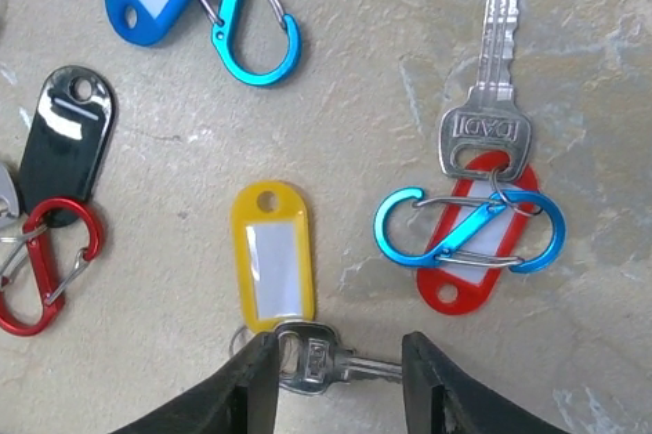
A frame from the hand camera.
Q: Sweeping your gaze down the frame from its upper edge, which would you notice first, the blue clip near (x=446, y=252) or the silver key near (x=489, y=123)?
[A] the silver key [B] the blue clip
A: A
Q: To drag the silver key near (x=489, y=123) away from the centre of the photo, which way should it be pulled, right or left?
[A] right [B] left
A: A
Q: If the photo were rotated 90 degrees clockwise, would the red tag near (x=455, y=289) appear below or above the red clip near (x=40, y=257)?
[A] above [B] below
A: B
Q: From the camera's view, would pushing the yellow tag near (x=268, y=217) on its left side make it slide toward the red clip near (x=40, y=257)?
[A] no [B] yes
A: A
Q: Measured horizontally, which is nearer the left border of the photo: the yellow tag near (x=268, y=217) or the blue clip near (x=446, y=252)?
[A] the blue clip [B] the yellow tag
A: B
